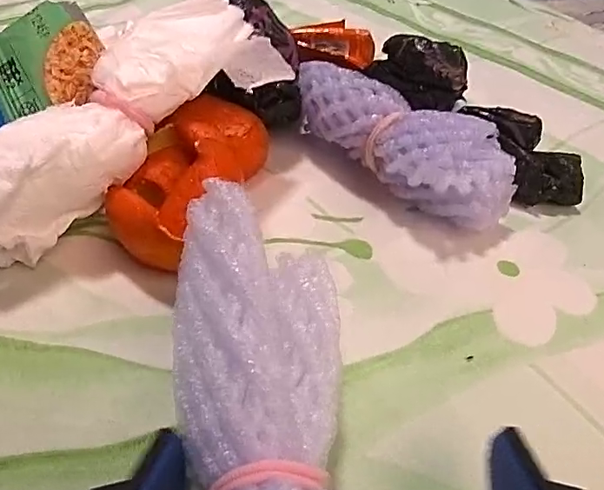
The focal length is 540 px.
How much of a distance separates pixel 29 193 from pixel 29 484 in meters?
0.093

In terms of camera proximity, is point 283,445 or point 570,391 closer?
point 283,445

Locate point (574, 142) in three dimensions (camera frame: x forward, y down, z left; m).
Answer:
(0.304, -0.068, -0.171)

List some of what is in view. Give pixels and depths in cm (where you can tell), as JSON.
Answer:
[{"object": "tied purple foam net", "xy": [428, 149]}, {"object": "green snack wrapper", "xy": [32, 67], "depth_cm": 18.3}]

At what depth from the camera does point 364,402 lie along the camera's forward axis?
0.148 meters

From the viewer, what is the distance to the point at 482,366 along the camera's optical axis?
159mm

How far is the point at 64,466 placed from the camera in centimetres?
12.3

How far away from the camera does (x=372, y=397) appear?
14.9 cm

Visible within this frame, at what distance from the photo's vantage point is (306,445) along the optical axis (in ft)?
0.329

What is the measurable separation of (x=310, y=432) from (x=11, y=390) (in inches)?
3.78

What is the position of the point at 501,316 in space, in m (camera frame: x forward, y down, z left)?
(0.176, 0.024, -0.069)

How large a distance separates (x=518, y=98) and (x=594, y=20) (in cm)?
79.8

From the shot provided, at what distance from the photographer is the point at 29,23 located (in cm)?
17.9

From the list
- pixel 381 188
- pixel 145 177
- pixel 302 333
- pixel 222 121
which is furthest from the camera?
pixel 381 188

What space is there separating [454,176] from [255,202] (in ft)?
0.280

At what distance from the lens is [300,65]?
0.266 m

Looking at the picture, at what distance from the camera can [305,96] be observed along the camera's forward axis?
0.258 metres

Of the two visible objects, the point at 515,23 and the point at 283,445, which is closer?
the point at 283,445
